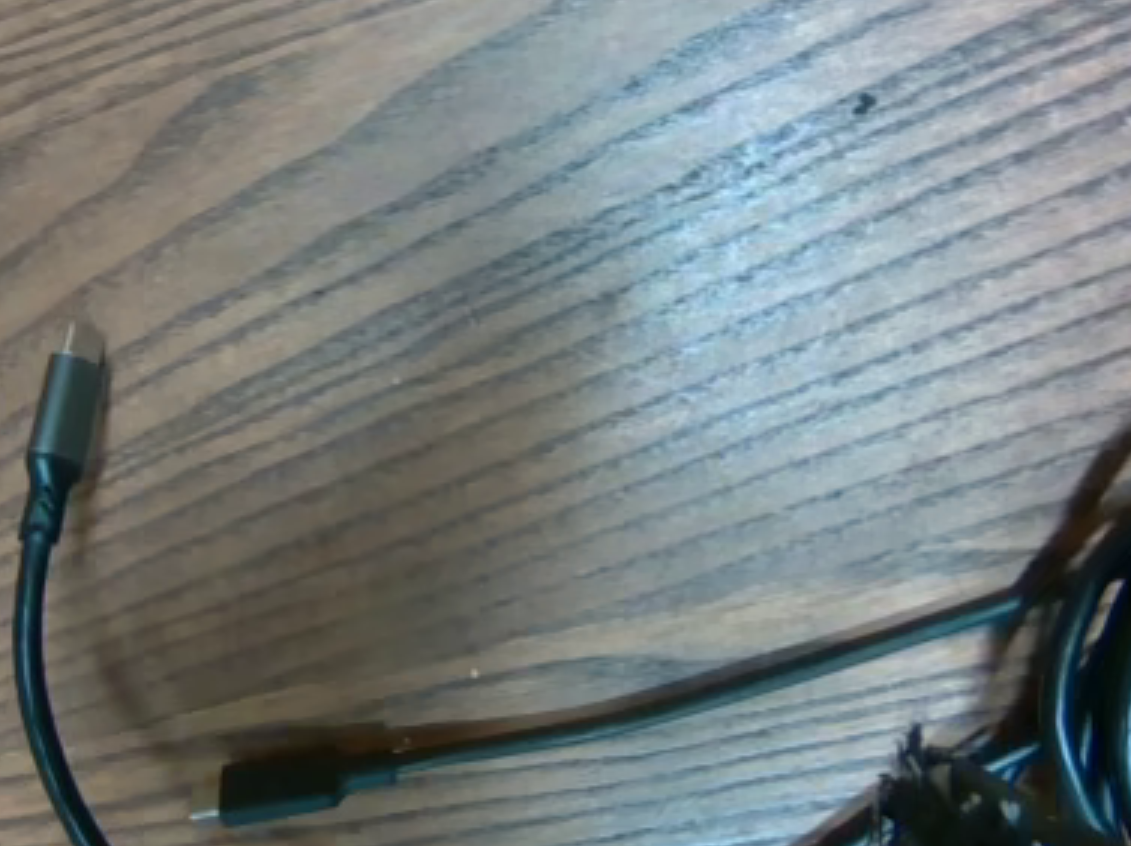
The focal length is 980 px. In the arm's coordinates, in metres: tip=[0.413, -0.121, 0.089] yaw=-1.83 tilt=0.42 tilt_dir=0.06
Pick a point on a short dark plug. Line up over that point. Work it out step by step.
Short dark plug: pixel (277, 790)
Spot straight below the gripper: (495, 597)
Gap right in the image ≈ -0.041 m
Gap up in the image ≈ -0.039 m
Image right, in the arm's axes = (cos(yaw), sin(yaw)) = (cos(-1.83), sin(-1.83)) = (-0.256, -0.967)
Image up, in the arm's axes = (-sin(yaw), cos(yaw)) = (0.967, -0.256)
Move = gap right · image right + gap up · image up = -0.041 · (-0.256, -0.967) + (-0.039) · (0.967, -0.256) = (-0.027, 0.050) m
Goal = tip + move = (0.413, -0.121) + (-0.027, 0.050) = (0.386, -0.071) m
Length of the move = √((-0.027)² + 0.050²) = 0.057 m
Lined up before the move (within 0.02 m)? 0.057 ≥ 0.02, so no
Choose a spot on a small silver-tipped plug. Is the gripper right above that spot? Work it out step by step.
Small silver-tipped plug: pixel (76, 385)
Spot straight below the gripper: (495, 597)
Gap right in the image ≈ -0.083 m
Gap up in the image ≈ 0.040 m
Image right, in the arm's axes = (cos(yaw), sin(yaw)) = (cos(-1.83), sin(-1.83)) = (-0.256, -0.967)
Image up, in the arm's axes = (-sin(yaw), cos(yaw)) = (0.967, -0.256)
Move = gap right · image right + gap up · image up = -0.083 · (-0.256, -0.967) + 0.040 · (0.967, -0.256) = (0.060, 0.070) m
Goal = tip + move = (0.413, -0.121) + (0.060, 0.070) = (0.473, -0.051) m
Length of the move = √(0.060² + 0.070²) = 0.092 m
Lined up (within 0.02 m)? 0.092 ≥ 0.02, so no
